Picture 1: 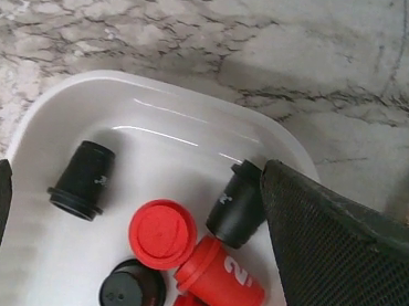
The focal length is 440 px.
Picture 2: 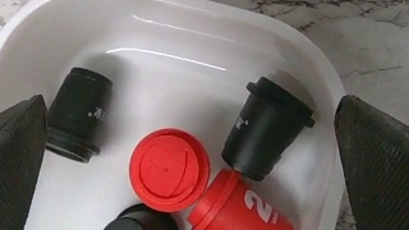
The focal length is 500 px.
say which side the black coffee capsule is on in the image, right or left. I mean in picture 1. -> left
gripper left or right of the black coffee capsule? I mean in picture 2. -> left
